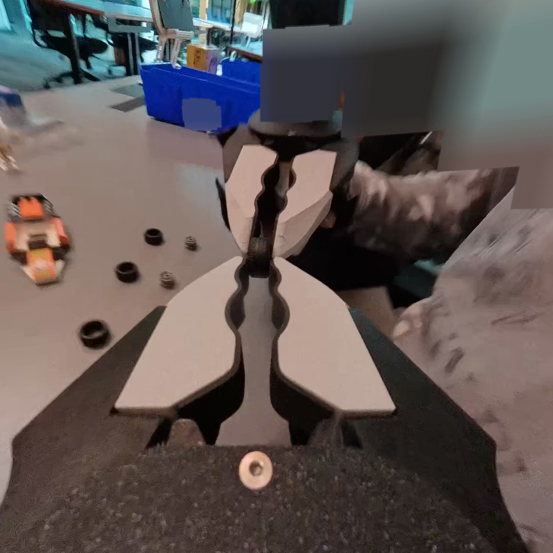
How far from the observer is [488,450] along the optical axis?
152mm

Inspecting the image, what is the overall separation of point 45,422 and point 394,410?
0.077 metres

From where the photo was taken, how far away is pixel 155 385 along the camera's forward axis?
0.065 m

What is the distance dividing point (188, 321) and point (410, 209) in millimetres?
340

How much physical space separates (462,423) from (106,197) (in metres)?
0.425

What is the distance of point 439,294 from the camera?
25.8 centimetres

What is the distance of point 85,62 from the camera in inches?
107.74

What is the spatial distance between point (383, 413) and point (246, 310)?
21.7cm

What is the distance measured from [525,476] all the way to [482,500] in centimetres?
13.4

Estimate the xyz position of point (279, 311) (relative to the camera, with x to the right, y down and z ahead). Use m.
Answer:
(0.000, 0.013, 0.102)

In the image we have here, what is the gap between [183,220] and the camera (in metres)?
0.363

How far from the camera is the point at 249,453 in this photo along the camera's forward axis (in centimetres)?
5.1

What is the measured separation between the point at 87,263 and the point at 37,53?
561.2 centimetres

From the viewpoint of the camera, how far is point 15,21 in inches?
171.40

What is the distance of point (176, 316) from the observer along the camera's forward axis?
0.286 feet

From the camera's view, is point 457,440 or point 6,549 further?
point 457,440

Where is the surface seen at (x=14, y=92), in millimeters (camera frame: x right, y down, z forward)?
(-443, -309, 442)

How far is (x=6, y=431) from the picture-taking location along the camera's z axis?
0.498 feet

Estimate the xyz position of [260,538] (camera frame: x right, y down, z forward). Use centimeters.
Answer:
(-0.3, 3.9, 4.1)

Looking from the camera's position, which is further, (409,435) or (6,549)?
(409,435)
